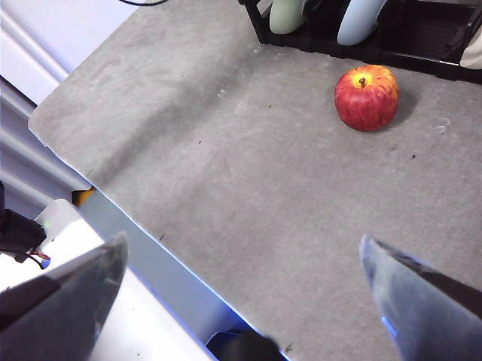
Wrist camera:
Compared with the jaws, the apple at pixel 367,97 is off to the right.
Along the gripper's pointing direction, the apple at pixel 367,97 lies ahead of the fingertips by 0.269 meters.
